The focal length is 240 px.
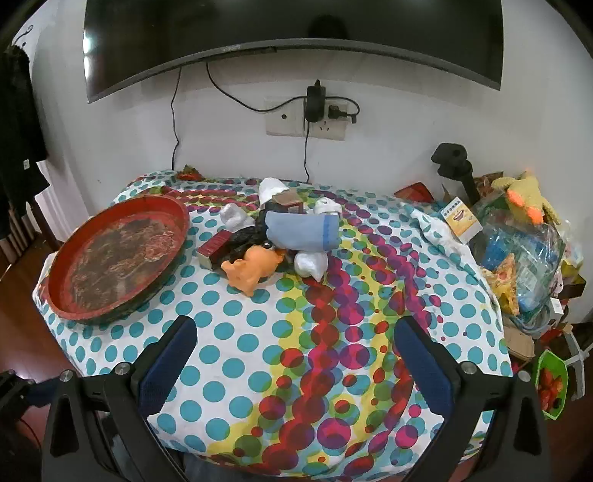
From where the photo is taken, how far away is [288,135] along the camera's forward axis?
1.543ft

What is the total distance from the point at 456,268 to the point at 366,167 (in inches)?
11.10

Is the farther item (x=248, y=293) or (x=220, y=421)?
(x=248, y=293)

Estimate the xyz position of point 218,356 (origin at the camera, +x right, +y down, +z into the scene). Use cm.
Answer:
(-8.5, 12.5, 22.5)

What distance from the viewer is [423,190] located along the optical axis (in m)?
0.463

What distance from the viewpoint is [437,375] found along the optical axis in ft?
0.204

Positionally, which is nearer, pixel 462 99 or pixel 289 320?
pixel 289 320

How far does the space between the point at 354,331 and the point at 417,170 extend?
0.386 meters

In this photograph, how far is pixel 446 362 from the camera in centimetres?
6.4

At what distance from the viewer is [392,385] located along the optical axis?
0.194 metres

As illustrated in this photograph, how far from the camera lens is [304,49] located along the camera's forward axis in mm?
344

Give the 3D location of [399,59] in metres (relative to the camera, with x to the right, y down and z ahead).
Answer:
(0.194, -0.347, 0.317)

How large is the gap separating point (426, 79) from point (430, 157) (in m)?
0.172

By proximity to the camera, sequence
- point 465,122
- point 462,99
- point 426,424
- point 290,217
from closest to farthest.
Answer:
1. point 426,424
2. point 290,217
3. point 462,99
4. point 465,122

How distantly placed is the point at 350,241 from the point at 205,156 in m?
0.419

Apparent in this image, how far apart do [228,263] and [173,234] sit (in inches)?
7.04

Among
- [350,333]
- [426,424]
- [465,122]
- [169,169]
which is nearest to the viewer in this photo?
[426,424]

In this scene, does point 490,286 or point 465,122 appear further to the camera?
point 465,122

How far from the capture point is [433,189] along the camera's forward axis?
0.468m

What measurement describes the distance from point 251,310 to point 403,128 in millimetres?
437

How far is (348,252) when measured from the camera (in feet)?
1.165

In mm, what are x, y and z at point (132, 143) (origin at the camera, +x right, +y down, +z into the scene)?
(-501, -304, 545)

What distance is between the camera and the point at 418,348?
0.080 metres
